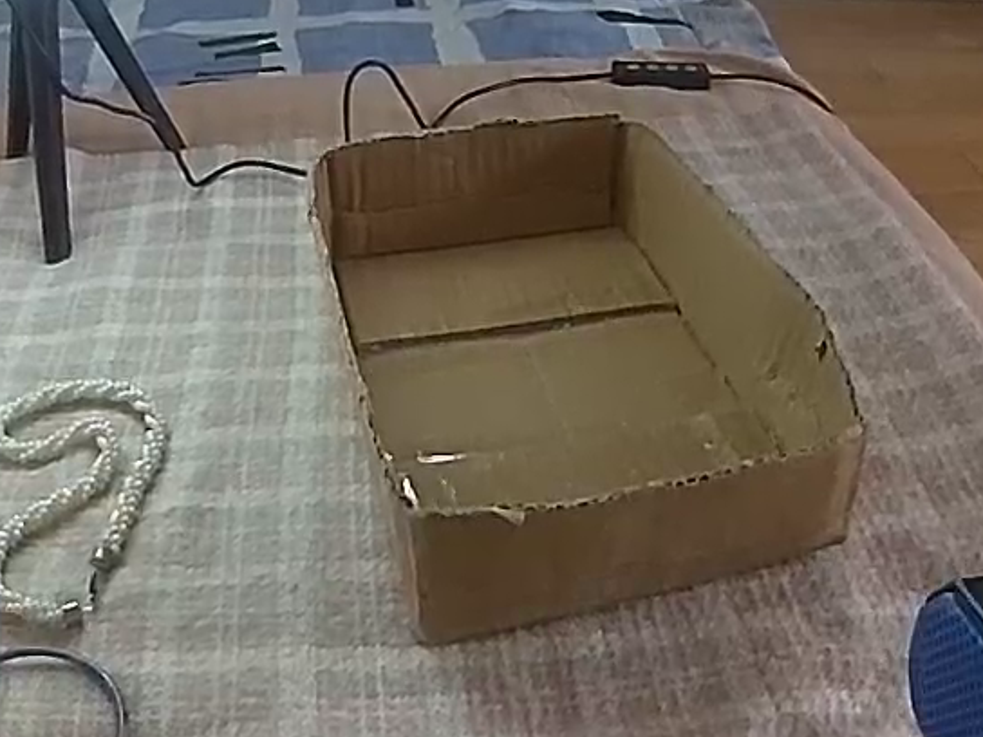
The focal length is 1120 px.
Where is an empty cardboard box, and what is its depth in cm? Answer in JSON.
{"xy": [615, 544], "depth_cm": 34.9}
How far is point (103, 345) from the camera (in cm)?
51.4
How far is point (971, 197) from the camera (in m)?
1.309
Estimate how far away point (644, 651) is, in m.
0.360
